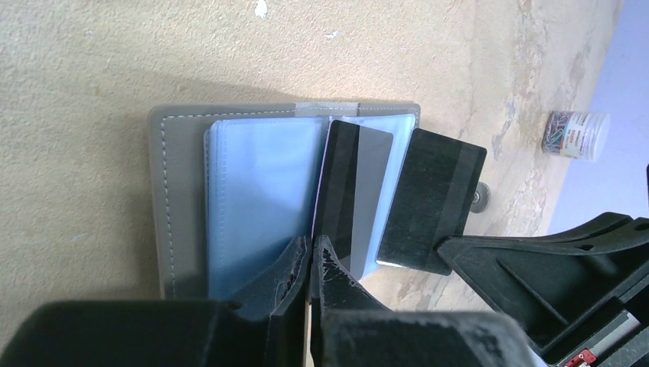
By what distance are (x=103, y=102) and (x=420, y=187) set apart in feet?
0.538

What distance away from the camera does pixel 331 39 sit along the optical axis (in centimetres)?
14.8

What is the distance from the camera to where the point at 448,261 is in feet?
0.673

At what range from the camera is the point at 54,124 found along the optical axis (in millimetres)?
90

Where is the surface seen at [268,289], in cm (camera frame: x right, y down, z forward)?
(-1.6, 2.6, 8.3)

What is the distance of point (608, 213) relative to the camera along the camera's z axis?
21.6cm

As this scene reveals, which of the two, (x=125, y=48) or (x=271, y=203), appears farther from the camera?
(x=271, y=203)

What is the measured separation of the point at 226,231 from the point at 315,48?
0.086 m

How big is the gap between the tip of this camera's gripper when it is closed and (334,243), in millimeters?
17

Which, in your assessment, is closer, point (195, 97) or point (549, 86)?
point (195, 97)

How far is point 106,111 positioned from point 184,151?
25 mm

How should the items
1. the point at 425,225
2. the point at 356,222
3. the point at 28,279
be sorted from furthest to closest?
1. the point at 425,225
2. the point at 356,222
3. the point at 28,279

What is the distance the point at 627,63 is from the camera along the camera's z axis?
55.1 cm

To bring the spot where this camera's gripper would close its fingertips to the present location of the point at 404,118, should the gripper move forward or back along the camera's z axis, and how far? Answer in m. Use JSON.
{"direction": "forward", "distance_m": 0.039}

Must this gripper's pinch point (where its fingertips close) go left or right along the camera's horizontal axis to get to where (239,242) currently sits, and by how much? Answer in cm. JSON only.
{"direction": "left", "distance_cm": 2.5}

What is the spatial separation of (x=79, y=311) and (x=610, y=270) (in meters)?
0.240

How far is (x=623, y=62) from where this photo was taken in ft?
1.819

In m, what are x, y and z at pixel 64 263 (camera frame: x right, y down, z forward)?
(-0.081, 0.023, 0.099)

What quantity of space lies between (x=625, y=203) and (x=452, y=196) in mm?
512

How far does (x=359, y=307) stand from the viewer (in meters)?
0.074

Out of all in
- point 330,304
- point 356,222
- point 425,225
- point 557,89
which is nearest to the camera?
point 330,304

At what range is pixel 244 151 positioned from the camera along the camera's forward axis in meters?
0.110

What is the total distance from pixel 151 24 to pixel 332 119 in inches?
2.88

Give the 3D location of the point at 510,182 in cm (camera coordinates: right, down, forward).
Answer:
(20.4, -0.5, 36.9)

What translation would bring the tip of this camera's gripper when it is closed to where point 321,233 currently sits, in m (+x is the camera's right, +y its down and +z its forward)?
(0.004, -0.003, 0.004)

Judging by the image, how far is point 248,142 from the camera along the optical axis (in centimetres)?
11.1

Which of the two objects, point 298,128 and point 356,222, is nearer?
point 298,128
